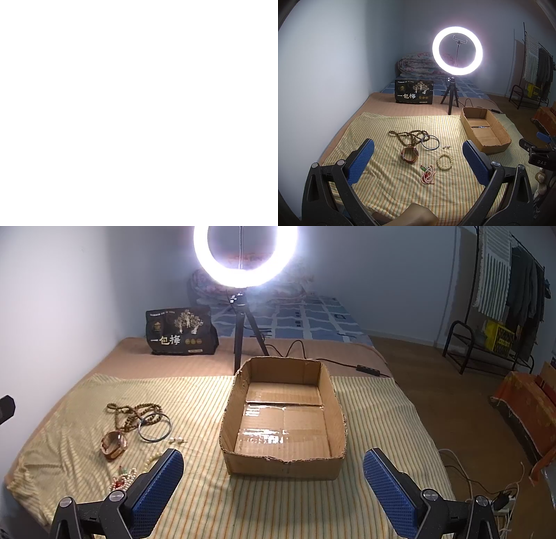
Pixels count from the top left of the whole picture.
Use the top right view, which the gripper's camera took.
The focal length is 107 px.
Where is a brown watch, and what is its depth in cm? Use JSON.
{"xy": [410, 154], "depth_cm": 34.6}
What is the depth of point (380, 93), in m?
0.765
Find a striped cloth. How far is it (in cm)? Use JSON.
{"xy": [386, 187], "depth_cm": 23.2}
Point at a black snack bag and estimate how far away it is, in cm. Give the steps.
Pixel: (414, 91)
Edges: (394, 90), (433, 91)
Size in pixels = sqrt((433 - 394)^2 + (91 - 90)^2) = 39 px
Physical size: about 23.5 cm
Depth = focal length * physical size / size in pixels = 107 * 23.5 / 39 = 64.5 cm
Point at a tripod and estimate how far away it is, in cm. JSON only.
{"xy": [457, 52], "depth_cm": 45.4}
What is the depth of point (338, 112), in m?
0.424
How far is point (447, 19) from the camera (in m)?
1.200
